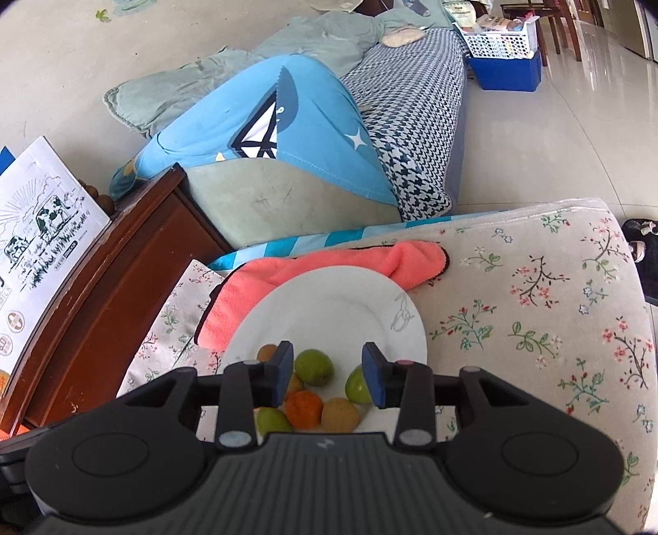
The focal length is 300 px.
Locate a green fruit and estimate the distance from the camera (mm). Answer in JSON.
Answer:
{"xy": [313, 367], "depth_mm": 232}

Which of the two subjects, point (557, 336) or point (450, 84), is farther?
point (450, 84)

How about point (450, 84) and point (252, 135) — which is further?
point (450, 84)

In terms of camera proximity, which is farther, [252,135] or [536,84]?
[536,84]

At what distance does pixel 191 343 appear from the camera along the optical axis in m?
0.392

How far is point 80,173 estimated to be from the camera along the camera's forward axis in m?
0.567

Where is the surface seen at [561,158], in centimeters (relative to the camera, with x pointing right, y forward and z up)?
(76.9, 71.5, 38.3)

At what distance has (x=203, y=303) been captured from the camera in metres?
0.436

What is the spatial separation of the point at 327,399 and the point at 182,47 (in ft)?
3.785

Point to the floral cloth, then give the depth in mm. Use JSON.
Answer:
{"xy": [535, 296], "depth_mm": 210}

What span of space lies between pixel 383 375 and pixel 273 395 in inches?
1.45

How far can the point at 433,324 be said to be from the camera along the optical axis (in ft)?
0.799

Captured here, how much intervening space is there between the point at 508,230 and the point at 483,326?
114mm

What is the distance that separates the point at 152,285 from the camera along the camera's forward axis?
41.6cm

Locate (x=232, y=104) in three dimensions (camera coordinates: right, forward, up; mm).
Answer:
(-108, 310, 204)

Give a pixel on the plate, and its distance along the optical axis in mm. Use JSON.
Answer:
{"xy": [329, 301], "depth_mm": 295}

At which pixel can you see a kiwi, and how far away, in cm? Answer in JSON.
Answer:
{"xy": [339, 415], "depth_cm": 19.9}

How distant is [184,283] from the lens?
17.44 inches

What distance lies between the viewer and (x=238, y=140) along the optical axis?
1.137 ft

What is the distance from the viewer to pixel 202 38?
814 millimetres

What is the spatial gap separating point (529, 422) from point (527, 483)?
2.0 centimetres
